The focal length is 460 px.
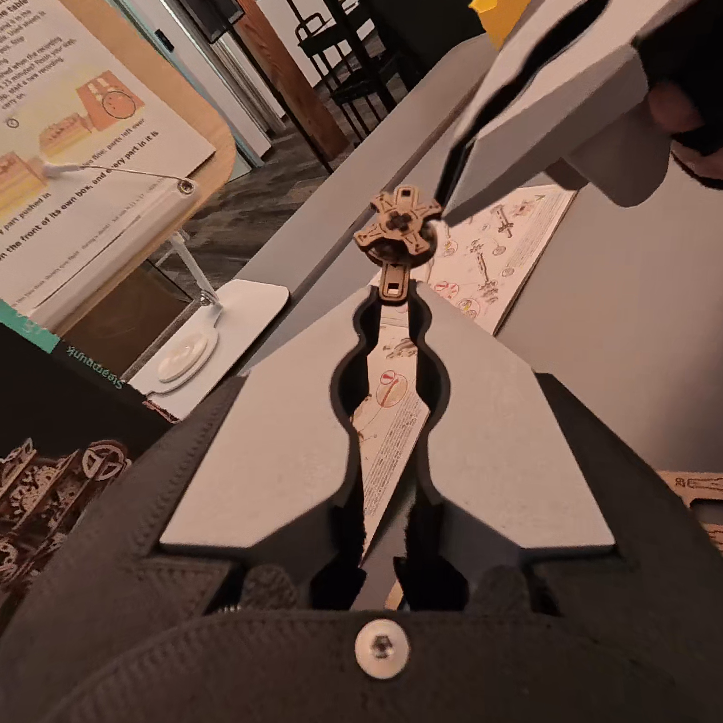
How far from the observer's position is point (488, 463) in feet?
0.250

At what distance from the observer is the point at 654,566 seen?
61 millimetres

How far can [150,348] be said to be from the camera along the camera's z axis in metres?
2.697

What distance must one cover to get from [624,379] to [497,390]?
0.520 feet

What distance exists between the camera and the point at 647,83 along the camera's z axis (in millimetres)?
109

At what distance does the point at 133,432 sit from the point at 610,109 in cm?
32.5

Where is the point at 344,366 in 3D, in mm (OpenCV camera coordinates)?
(-3, 1, 100)

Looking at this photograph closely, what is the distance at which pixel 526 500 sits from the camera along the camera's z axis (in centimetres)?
7.0

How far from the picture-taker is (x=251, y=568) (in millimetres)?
67

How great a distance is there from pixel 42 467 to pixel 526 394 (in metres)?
0.308

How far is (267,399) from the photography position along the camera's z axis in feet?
0.302

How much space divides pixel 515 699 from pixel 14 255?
401mm

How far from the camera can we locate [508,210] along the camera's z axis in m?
0.348

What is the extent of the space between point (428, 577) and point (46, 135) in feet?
1.288

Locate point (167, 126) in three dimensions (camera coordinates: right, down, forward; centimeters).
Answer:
(-15.4, -19.2, 37.4)

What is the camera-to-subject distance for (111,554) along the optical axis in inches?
2.71

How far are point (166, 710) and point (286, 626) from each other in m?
0.013

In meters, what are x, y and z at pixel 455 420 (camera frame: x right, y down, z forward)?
(0.018, 0.010, 0.084)
